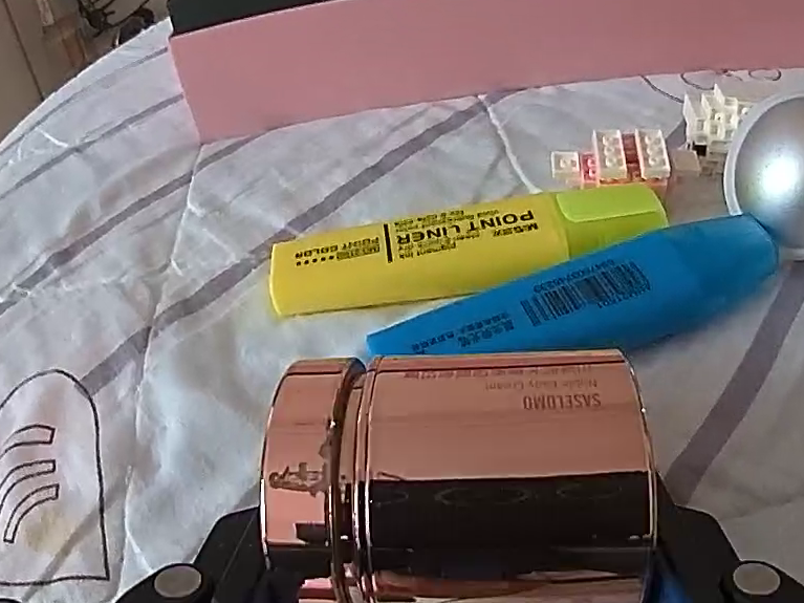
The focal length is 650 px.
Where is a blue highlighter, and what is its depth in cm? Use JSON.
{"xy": [581, 297], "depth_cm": 13.9}
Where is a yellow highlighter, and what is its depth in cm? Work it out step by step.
Location: (465, 250)
Opposite edges: (267, 287), (665, 213)
Size in pixels = sqrt((665 - 267)^2 + (287 - 213)^2) = 405 px
Physical size ≈ 10.1 cm
Distance from the camera = focal length * physical size / size in pixels = 650 * 10.1 / 405 = 16.2 cm
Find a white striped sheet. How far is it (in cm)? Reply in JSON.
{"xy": [57, 334], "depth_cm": 15.8}
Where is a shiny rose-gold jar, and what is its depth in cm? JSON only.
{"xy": [465, 501], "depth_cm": 8.1}
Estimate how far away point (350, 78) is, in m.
0.225
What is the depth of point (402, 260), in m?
0.155
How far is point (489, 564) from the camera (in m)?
0.080
